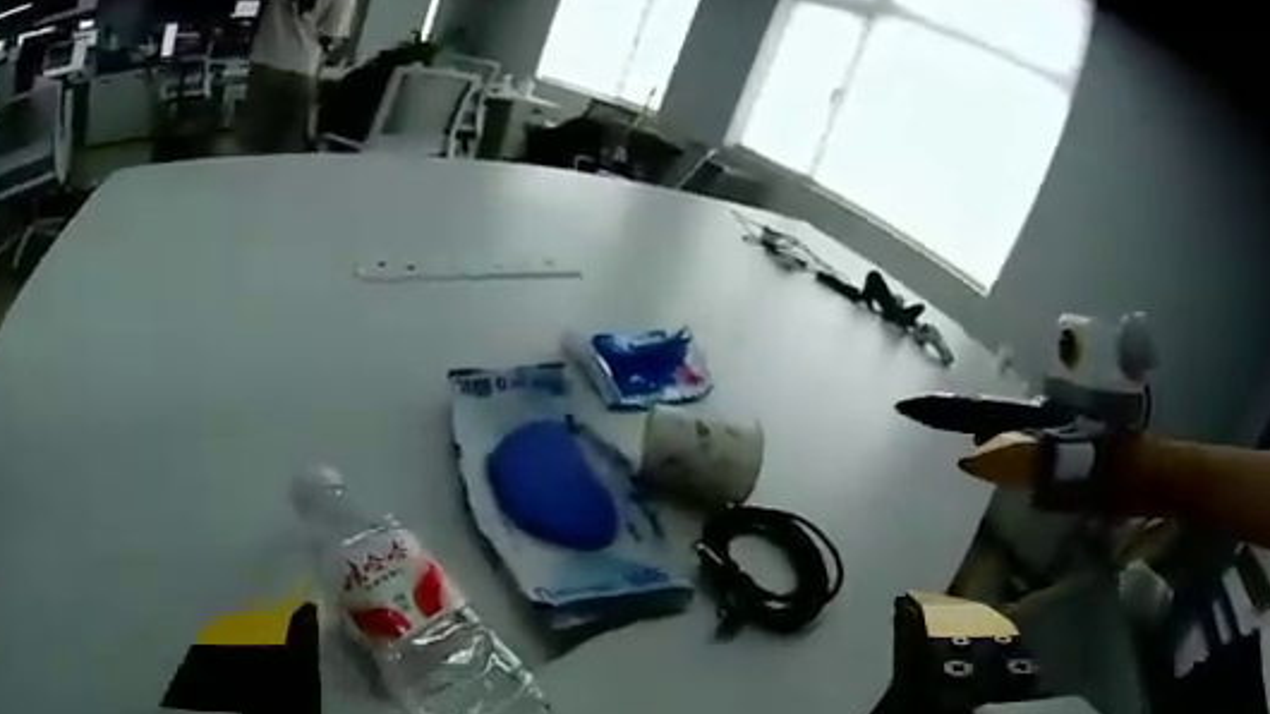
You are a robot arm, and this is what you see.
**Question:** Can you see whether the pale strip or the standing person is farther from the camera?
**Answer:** standing person

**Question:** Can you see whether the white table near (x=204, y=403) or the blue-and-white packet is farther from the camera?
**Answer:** blue-and-white packet

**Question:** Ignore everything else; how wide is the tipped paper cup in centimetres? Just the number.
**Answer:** 8.3

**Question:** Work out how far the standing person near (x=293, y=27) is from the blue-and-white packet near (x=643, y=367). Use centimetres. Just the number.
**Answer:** 256.2

